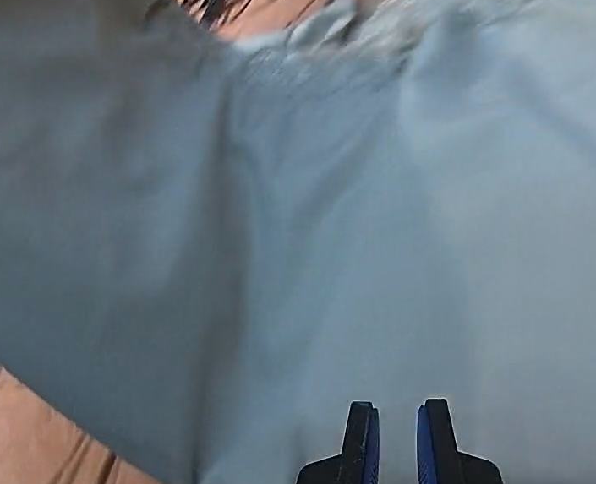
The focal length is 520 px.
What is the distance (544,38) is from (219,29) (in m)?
0.71

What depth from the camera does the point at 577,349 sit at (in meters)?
0.15

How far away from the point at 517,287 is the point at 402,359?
5.2 centimetres

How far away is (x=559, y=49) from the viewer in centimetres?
23.8

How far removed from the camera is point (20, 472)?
432 mm

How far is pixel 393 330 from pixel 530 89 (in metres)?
0.14

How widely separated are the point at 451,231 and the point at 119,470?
0.28 m

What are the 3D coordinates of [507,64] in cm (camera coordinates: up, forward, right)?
(9.6, 24.8, 10.7)

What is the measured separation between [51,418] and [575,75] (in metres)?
0.49

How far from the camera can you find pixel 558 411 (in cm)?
14.6

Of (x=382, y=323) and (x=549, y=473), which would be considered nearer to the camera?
(x=549, y=473)

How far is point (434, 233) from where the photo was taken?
213 millimetres

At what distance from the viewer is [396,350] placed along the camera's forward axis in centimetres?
19.6

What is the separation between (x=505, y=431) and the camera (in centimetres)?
15.4

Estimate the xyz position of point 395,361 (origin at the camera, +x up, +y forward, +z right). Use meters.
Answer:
(-0.046, 0.194, 0.037)

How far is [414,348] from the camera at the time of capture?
192mm

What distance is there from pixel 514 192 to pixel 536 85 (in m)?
0.07

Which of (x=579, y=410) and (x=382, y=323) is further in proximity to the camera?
(x=382, y=323)

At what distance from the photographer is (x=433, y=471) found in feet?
0.27

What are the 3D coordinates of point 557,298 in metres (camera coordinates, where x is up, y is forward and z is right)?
(-0.019, 0.165, 0.090)
